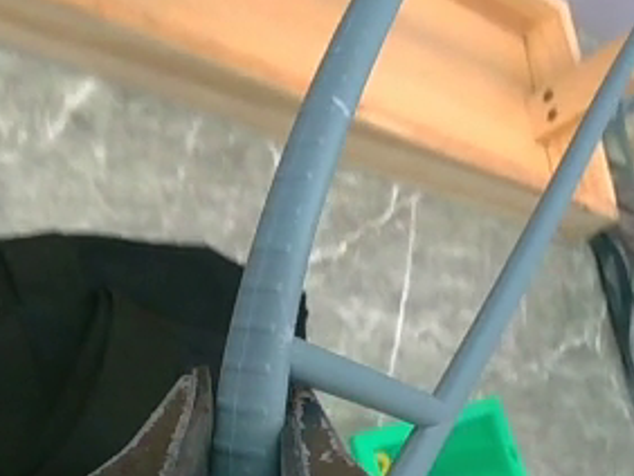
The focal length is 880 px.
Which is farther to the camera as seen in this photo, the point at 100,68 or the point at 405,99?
the point at 405,99

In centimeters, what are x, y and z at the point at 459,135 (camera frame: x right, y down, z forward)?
(11.7, -8.3, 73.7)

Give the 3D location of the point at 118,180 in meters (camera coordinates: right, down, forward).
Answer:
(-0.114, -0.033, 0.506)

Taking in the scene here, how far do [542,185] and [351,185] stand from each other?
0.164 meters

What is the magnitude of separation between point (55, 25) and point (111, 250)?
127 millimetres

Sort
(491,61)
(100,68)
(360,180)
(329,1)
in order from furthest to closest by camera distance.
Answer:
(491,61) → (329,1) → (360,180) → (100,68)

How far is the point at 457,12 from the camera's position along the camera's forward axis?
0.811 metres

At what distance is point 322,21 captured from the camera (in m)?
0.680

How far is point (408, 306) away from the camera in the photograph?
24.36 inches

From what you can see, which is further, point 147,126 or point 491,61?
point 491,61

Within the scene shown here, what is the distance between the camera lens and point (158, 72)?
0.525m

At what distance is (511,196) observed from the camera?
0.700 metres

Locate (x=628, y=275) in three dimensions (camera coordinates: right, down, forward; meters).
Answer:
(0.268, 0.033, 0.765)

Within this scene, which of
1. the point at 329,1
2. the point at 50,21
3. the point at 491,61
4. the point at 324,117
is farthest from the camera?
the point at 491,61

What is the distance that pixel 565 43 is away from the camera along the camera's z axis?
832 mm

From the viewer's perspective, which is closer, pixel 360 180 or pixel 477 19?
pixel 360 180

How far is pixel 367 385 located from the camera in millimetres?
154

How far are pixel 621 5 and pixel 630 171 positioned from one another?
28.0cm

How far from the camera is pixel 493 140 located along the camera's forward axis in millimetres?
766

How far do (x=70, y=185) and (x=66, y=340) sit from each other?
0.118m

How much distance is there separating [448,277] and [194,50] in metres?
0.262

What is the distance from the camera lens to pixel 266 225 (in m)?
0.133

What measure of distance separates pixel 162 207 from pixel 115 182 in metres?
0.032
